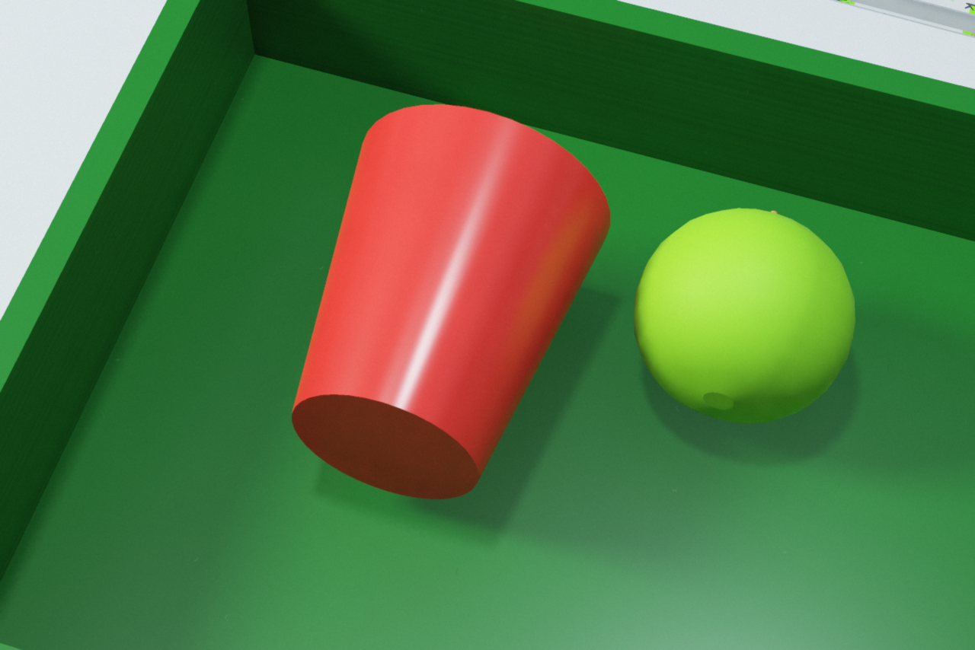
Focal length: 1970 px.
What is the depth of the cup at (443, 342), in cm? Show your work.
Physical size: about 13.0 cm
Edges: (403, 494), (504, 117)
Size in pixels = sqrt((504 - 403)^2 + (494 - 117)^2) = 390 px
Depth = focal length * physical size / size in pixels = 1970 * 13.0 / 390 = 65.7 cm
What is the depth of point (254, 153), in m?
0.753
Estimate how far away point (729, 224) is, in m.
0.652
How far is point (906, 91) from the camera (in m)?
0.679
